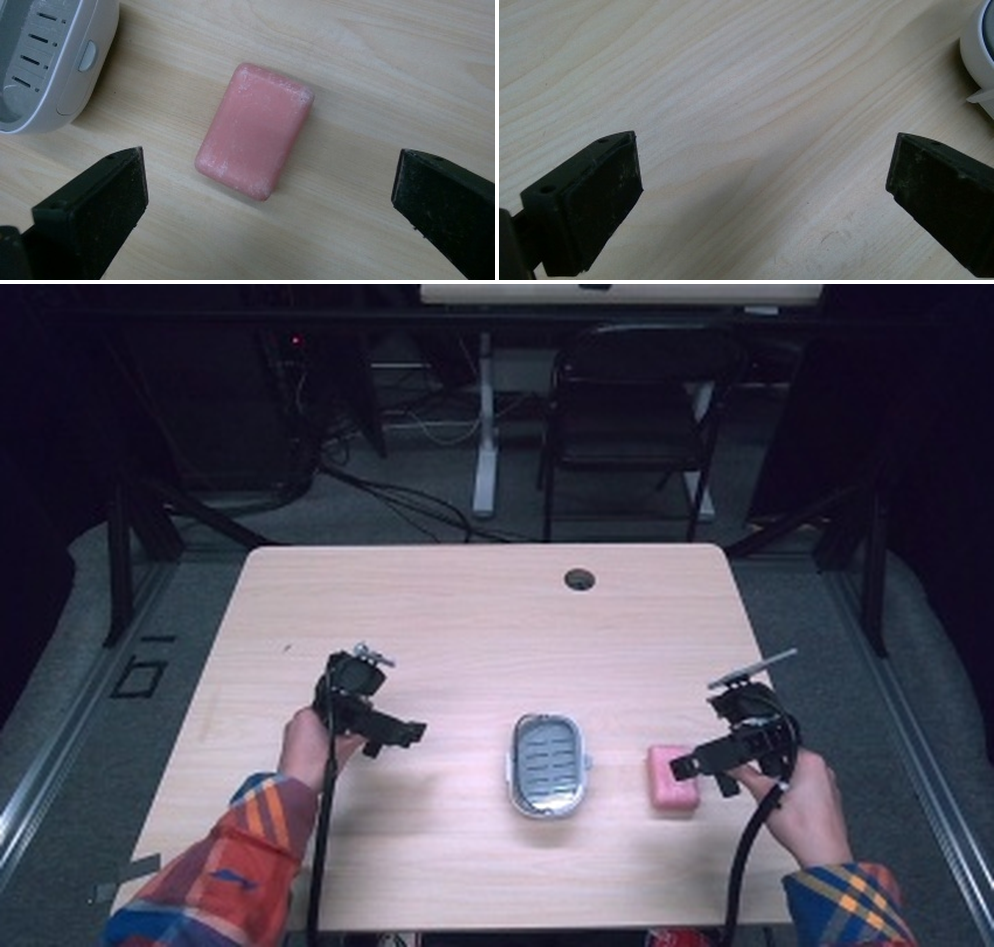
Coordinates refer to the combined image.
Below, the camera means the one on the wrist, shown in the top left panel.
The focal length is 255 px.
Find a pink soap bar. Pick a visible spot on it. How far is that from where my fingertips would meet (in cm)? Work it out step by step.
Where the fingertips would meet: at (266, 154), depth: about 11.2 cm
Pink soap bar: at (253, 129), depth: about 15.4 cm
Forward = object depth - fingertip depth = 15.4 - 11.2 = 4.2 cm
Right of the fingertips: about -0.5 cm
Down from the fingertips: about -1.3 cm
Straight-line distance = sqrt(forward^2 + right^2 + down^2) = sqrt(4.2^2 + (-0.5)^2 + (-1.3)^2) = 4.4 cm
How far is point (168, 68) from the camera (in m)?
0.193
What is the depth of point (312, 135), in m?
0.176
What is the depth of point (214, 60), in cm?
18.8
